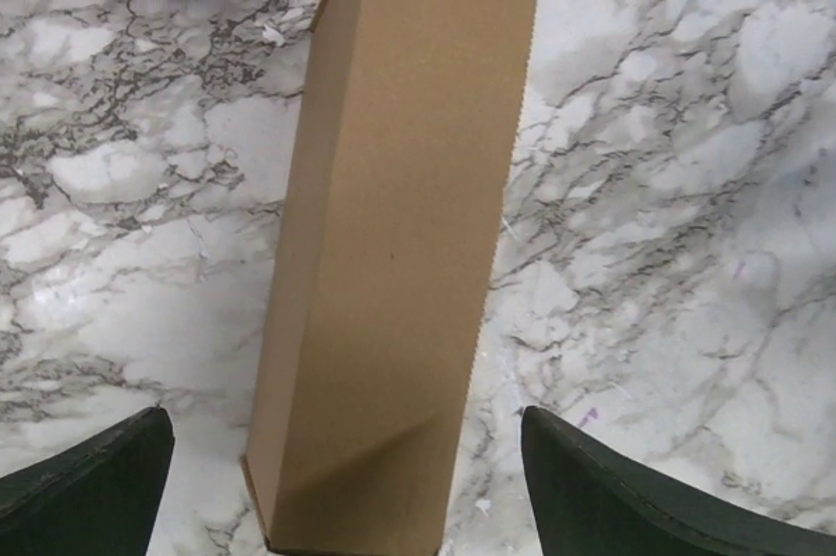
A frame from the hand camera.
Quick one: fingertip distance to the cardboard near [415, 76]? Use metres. approximately 0.091 m
